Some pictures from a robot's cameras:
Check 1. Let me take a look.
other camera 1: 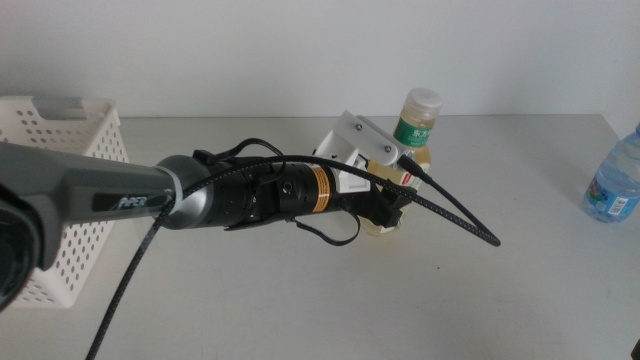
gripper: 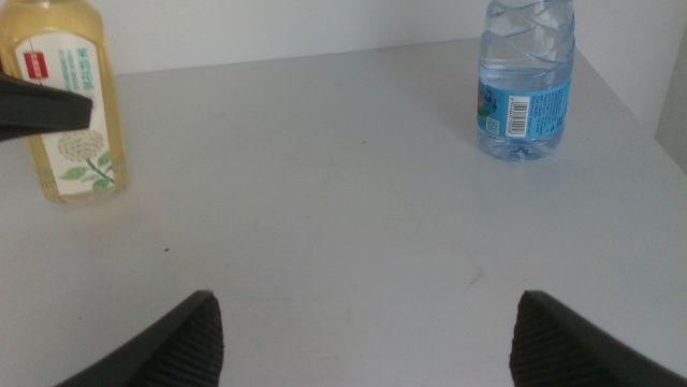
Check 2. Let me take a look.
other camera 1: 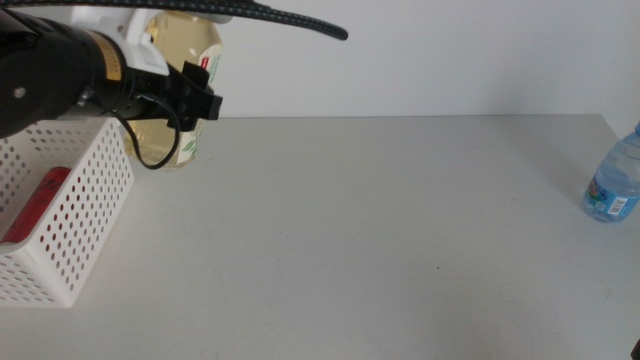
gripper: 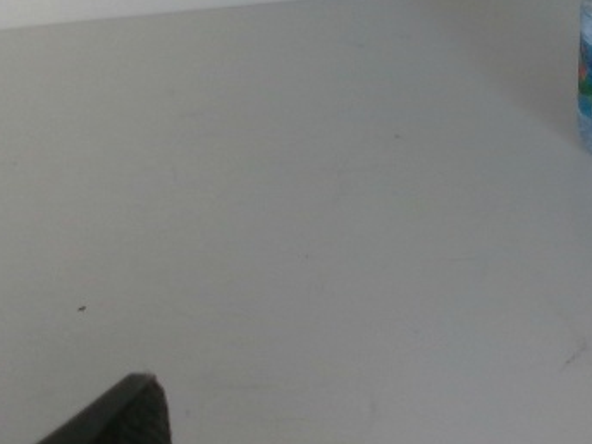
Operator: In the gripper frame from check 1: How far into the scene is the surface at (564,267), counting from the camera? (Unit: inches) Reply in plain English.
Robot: Looks like 11.6 inches.
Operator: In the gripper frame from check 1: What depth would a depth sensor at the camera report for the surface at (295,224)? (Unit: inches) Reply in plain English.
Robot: The camera is 14.0 inches from the surface at (295,224).
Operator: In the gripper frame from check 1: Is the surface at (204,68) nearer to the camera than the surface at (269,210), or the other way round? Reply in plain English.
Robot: The surface at (269,210), it seems.
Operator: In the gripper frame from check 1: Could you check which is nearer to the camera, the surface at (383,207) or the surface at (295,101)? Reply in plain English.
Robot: That's the surface at (383,207).
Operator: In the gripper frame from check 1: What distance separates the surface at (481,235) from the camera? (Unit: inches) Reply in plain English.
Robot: Roughly 12.8 inches from the viewpoint.
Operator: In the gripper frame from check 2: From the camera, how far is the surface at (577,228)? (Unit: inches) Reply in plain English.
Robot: Somewhere near 13.7 inches.
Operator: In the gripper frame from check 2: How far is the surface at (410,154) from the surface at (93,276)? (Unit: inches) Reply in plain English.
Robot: Just about 6.9 inches.
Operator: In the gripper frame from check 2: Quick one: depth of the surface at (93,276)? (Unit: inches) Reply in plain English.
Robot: Estimated at 15.1 inches.
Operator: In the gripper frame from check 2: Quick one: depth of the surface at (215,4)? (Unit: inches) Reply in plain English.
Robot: The depth is 24.3 inches.
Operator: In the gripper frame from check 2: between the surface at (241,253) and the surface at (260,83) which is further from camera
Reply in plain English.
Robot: The surface at (260,83) is further away.
